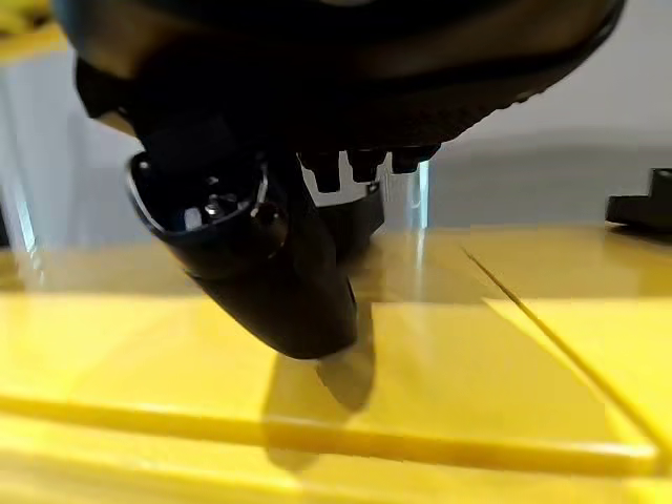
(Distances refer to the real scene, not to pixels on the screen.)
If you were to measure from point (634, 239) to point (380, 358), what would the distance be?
27.7 centimetres

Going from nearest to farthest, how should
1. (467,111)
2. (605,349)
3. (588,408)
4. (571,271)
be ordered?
(467,111), (588,408), (605,349), (571,271)

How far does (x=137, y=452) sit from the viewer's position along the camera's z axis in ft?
0.271

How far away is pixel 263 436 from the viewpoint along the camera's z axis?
0.272 feet

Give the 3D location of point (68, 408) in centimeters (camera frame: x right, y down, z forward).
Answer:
(-8.3, 4.6, 9.8)

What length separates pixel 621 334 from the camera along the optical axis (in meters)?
0.117

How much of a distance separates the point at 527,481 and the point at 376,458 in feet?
0.106

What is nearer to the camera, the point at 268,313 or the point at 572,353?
the point at 268,313

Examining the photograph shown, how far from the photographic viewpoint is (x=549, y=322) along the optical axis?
0.415 ft

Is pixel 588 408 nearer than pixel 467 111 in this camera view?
No

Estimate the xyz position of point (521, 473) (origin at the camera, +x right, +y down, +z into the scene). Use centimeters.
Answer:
(4.1, 4.6, 7.0)

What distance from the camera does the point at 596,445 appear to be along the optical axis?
0.240 feet

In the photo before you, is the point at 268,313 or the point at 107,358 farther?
the point at 107,358

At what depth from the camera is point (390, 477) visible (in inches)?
2.80

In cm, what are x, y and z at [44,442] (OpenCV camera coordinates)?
(-8.2, 5.1, 8.8)

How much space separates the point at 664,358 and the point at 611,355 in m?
0.015

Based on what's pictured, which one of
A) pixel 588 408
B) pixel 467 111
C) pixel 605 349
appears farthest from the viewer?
pixel 605 349

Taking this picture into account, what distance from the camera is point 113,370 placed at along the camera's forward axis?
11.6 centimetres

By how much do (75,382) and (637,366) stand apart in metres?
0.186

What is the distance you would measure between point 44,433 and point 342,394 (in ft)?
0.287

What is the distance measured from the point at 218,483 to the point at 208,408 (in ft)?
0.067

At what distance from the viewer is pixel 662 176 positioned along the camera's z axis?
267 mm

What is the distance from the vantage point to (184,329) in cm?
14.4
